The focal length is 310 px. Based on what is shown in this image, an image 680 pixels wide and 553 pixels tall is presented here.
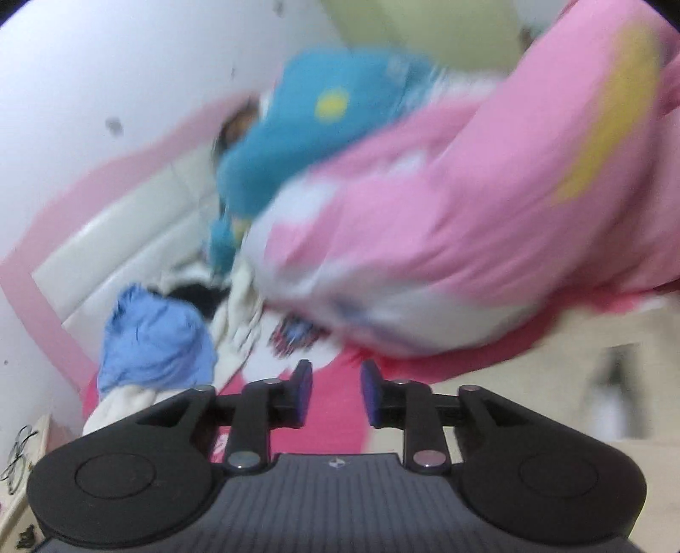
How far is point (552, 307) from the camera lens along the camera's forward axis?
305 millimetres

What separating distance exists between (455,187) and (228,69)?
1.31 meters

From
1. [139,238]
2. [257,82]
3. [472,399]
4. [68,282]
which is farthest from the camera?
[257,82]

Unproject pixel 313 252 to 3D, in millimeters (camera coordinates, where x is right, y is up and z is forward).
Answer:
(-28, 43, 378)

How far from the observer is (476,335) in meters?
0.30

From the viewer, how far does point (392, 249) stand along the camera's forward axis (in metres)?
0.27

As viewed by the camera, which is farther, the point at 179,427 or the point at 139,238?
the point at 139,238

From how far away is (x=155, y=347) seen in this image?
1.468 ft

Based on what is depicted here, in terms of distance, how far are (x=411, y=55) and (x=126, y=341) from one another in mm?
884

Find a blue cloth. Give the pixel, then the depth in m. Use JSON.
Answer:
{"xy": [153, 336], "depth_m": 0.455}

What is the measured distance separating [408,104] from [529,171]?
1.388ft

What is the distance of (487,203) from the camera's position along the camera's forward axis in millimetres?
215

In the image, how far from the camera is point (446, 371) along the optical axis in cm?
32.2

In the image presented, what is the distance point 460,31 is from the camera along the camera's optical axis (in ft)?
3.93

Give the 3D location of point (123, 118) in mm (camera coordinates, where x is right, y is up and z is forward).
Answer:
(-754, 604, 804)

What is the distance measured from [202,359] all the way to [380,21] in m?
1.93

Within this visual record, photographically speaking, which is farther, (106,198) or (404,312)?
(106,198)

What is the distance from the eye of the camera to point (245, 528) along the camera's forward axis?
0.119 feet
